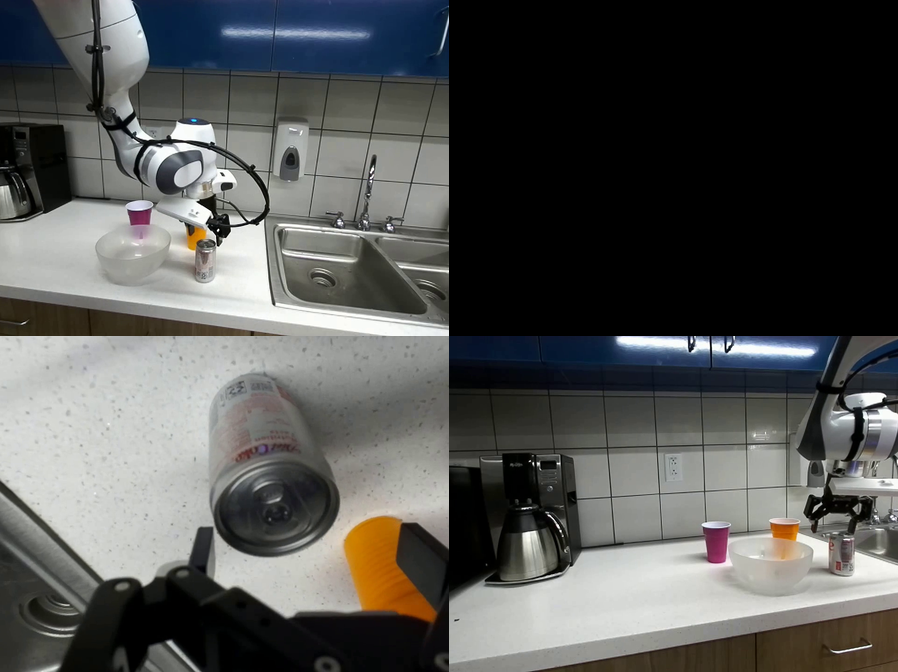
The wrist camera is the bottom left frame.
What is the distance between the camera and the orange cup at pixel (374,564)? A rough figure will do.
25 cm.
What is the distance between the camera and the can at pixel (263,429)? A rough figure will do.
15 cm.
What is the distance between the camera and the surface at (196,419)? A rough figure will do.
23 cm.
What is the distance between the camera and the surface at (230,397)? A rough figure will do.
19 cm.
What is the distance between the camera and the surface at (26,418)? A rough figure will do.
22 cm.
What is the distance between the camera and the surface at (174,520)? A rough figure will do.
28 cm.
